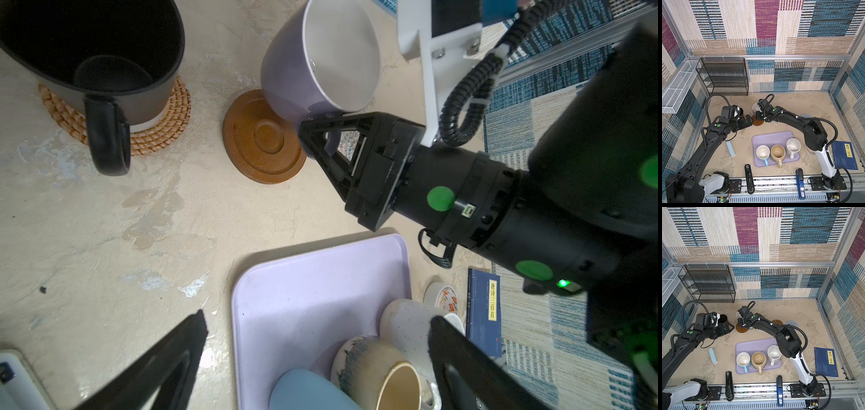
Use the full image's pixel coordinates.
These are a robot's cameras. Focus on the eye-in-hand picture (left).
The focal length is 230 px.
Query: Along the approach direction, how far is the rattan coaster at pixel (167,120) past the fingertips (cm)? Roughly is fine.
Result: It's 18 centimeters.
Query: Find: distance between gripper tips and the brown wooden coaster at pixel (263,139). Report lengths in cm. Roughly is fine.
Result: roughly 23 centimeters
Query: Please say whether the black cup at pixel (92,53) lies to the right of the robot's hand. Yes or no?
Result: no
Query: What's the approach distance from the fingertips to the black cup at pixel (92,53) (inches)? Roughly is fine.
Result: Roughly 7 inches ahead of the tips.
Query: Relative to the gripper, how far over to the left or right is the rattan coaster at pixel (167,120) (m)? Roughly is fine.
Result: For the rattan coaster at pixel (167,120): 0.15 meters left.
